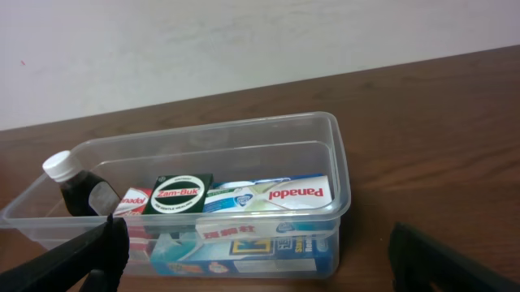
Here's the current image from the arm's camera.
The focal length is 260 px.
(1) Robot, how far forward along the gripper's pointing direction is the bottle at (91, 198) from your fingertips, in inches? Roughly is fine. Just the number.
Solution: 7
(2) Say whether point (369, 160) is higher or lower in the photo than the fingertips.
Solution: higher
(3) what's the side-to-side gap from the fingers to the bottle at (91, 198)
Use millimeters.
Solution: 186 to the left
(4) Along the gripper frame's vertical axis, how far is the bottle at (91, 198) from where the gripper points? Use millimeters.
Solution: 104 down
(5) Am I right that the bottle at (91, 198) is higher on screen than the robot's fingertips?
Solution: yes
